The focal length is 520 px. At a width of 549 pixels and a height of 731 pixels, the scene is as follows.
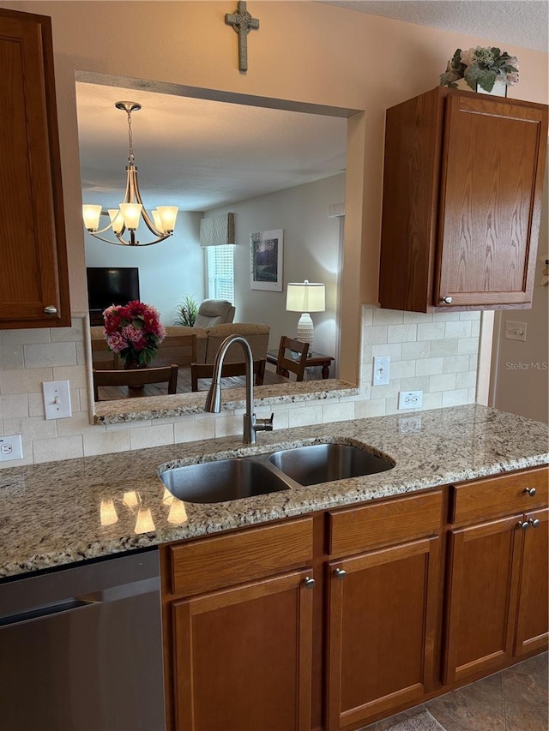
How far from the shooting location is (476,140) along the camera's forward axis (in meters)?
1.85

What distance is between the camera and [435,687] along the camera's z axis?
182 cm

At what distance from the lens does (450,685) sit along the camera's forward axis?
1.84m

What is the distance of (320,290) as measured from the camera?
5297 millimetres

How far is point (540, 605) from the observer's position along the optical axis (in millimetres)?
1972

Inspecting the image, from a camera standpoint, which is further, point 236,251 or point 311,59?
point 236,251

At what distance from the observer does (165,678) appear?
1364 mm

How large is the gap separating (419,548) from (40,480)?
3.93 ft

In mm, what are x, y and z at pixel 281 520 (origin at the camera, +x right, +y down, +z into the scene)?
(20, 427, 1437)

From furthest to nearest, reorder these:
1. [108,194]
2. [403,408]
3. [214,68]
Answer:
[108,194]
[403,408]
[214,68]

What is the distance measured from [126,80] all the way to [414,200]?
1069 mm

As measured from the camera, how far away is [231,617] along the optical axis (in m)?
1.41

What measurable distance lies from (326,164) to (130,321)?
2.91 meters

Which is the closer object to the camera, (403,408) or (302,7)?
(302,7)

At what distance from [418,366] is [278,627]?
1.29 meters

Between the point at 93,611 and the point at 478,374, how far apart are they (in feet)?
6.31

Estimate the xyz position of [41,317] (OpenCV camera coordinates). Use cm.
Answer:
(-61, -13, 137)

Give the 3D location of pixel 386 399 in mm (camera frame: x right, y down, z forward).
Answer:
(488, 149, 2277)

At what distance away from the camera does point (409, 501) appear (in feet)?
5.30

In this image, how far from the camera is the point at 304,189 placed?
5.96 meters

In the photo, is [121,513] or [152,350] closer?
[121,513]

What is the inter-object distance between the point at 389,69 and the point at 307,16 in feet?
1.27

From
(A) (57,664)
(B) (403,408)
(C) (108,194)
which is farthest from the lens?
(C) (108,194)
